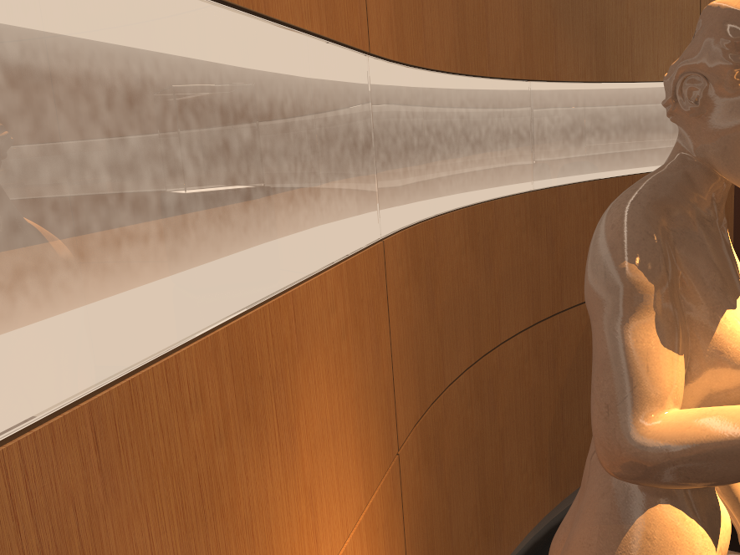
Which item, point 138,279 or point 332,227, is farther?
point 332,227

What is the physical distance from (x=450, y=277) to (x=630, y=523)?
4.40ft

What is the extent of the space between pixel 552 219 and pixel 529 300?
35cm

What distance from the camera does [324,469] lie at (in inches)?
50.4

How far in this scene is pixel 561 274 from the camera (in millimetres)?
3013

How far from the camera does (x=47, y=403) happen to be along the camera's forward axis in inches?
25.3

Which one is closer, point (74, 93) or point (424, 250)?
point (74, 93)

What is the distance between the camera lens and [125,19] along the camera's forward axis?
0.77 meters

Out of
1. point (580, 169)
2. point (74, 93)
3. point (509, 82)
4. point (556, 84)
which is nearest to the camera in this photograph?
point (74, 93)

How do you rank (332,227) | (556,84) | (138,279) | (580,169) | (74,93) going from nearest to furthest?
(74,93) → (138,279) → (332,227) → (556,84) → (580,169)

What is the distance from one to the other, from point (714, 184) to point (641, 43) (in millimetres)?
2573

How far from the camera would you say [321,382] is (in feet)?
4.18

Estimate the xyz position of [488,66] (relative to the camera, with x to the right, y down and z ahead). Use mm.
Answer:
(393, -697, 2457)

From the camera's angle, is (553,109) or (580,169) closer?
(553,109)

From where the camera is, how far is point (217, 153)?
3.11 ft

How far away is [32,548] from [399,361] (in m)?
1.23

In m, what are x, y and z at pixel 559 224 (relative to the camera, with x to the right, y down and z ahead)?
(0.76, -0.21, 2.97)

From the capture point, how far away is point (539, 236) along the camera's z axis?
2855 millimetres

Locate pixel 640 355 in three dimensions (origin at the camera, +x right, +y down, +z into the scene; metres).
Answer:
(0.32, 0.09, 0.86)

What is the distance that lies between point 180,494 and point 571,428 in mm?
2609

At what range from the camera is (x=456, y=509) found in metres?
2.30

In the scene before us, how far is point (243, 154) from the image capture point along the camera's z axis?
1021 mm

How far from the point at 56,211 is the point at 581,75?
2.72 meters
